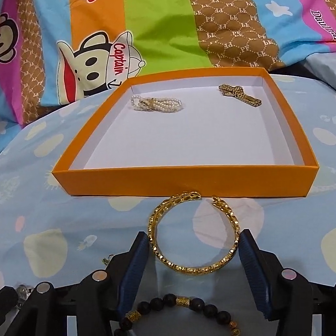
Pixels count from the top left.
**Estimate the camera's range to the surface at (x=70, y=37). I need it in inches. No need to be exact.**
Approximately 14 in.

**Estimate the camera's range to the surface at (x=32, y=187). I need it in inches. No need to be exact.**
Approximately 8 in.

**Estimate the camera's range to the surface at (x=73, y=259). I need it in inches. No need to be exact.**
Approximately 5 in.

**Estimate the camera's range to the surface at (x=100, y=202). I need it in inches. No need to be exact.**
Approximately 6 in.

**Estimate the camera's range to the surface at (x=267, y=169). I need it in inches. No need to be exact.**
Approximately 4 in.

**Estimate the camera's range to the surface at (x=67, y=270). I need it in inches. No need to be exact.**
Approximately 5 in.

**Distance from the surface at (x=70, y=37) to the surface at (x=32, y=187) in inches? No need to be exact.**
Approximately 14 in.

